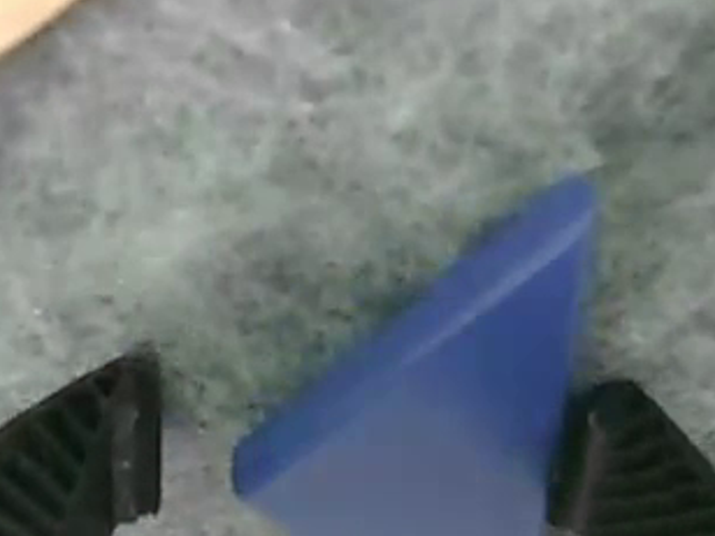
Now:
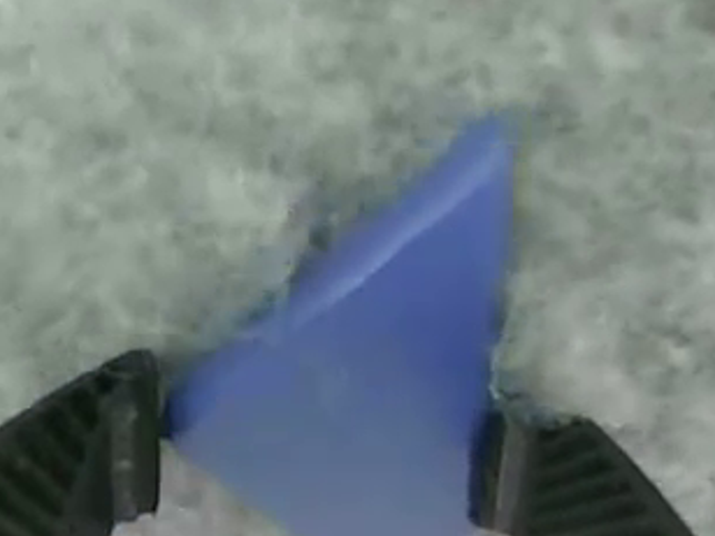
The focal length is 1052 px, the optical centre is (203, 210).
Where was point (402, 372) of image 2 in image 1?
out of view
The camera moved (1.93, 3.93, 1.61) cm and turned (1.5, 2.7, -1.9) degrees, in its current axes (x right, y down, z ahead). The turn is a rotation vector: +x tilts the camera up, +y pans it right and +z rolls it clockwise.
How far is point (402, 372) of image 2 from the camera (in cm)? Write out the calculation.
Match in image 1: out of view, so can't triangulate
Depth ~ 11.5 cm
